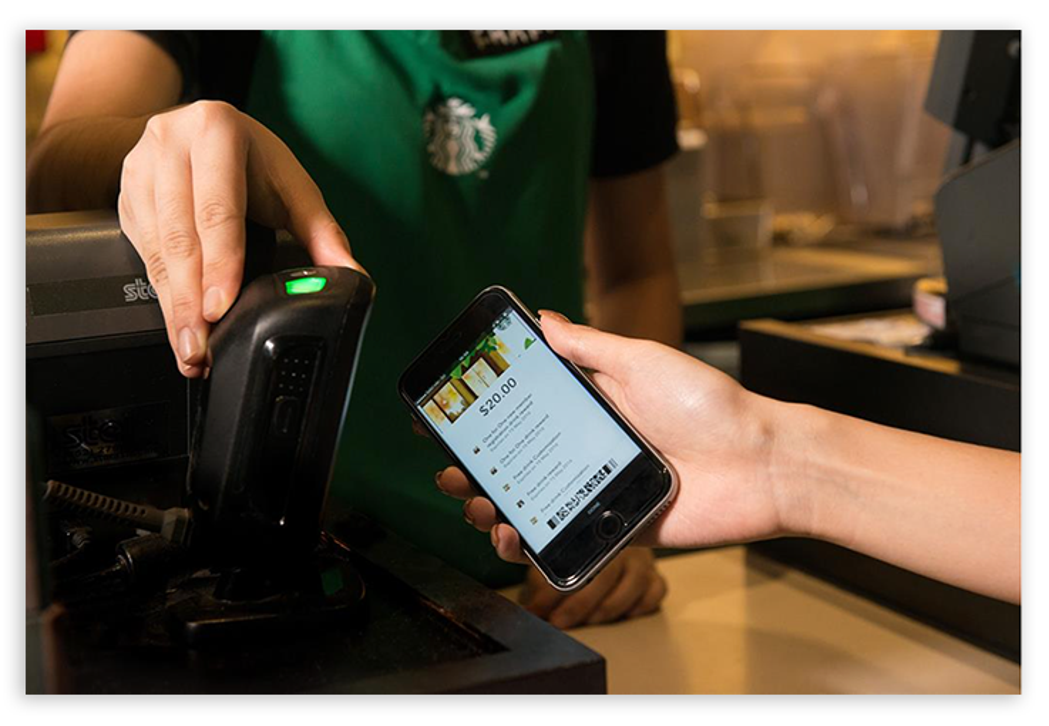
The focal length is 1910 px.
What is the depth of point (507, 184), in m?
1.229
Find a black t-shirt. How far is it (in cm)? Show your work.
Location: (614, 81)
Opposite edges: (76, 30), (673, 107)
Apparent size = sqrt((673 - 76)^2 + (107 - 30)^2) = 602 px
Actual size ≈ 43.5 cm
Depth = focal length * actual size / apparent size = 1910 * 43.5 / 602 = 138.0 cm
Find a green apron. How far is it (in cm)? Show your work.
Location: (436, 218)
Opposite edges: (431, 551), (436, 30)
Apparent size = sqrt((436 - 431)^2 + (551 - 30)^2) = 521 px
Actual size ≈ 32.4 cm
Depth = focal length * actual size / apparent size = 1910 * 32.4 / 521 = 118.8 cm
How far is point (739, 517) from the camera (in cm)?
102.4
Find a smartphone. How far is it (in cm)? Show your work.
Location: (538, 440)
Opposite edges: (447, 329), (624, 545)
Apparent size = sqrt((624 - 447)^2 + (545 - 329)^2) = 279 px
Actual size ≈ 14.2 cm
Depth = focal length * actual size / apparent size = 1910 * 14.2 / 279 = 97.2 cm
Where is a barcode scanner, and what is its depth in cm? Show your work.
Location: (272, 461)
Opposite edges: (246, 638), (303, 268)
Apparent size = sqrt((303 - 246)^2 + (638 - 268)^2) = 374 px
Actual size ≈ 16.8 cm
Depth = focal length * actual size / apparent size = 1910 * 16.8 / 374 = 85.8 cm
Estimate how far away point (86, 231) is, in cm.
92.6
